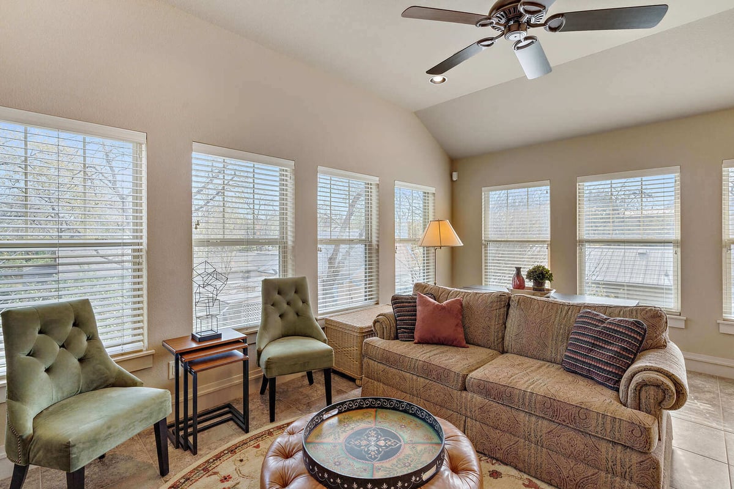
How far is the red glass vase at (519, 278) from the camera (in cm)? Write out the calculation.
Edges: (518, 266), (518, 289)
Real span ≈ 26.3 cm
Span in pixels = 289 − 266 = 23 px
Focal length ≈ 350 px
Distance = focal length × real span / span in pixels = 350 × 26.3 / 23 = 400.2 cm
